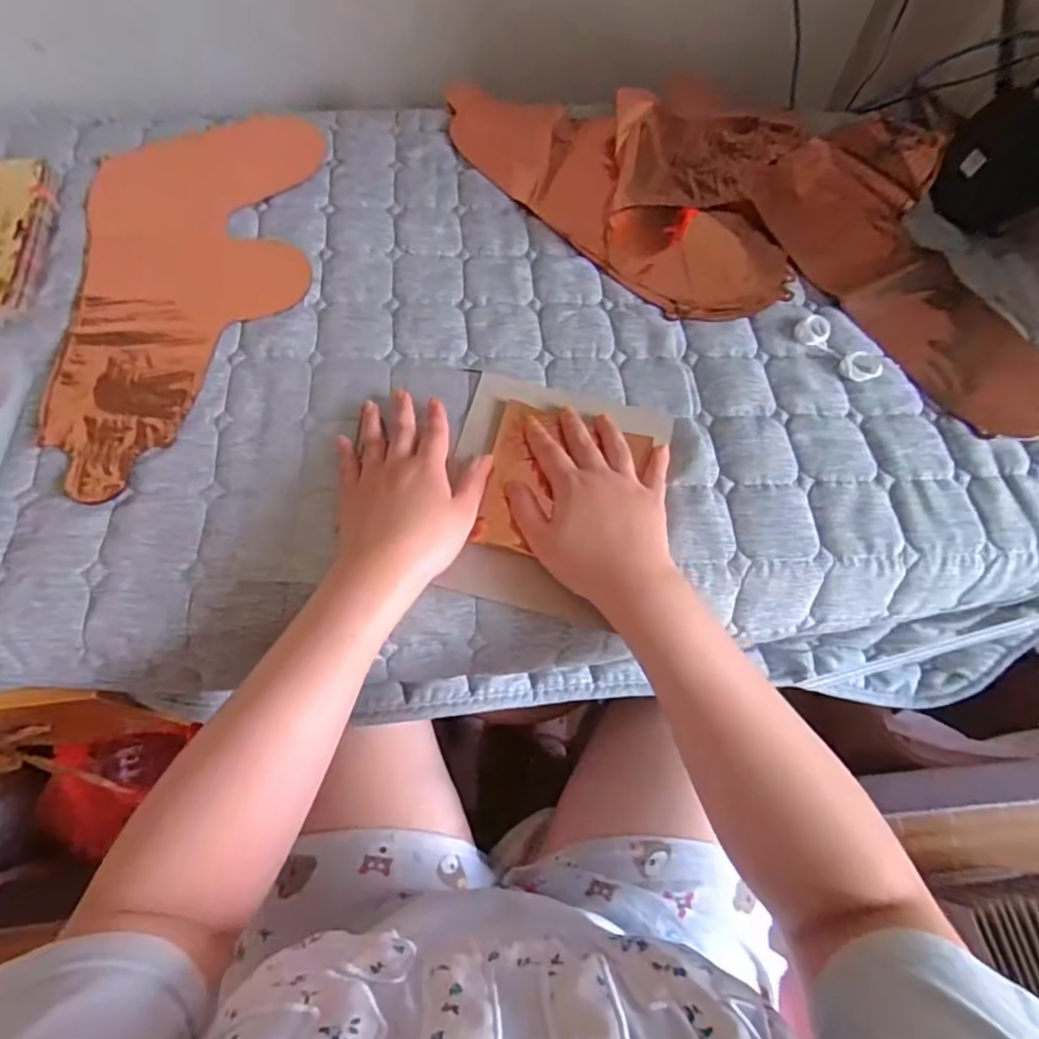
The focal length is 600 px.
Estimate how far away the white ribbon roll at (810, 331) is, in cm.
53.2
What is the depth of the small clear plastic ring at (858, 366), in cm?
51.6
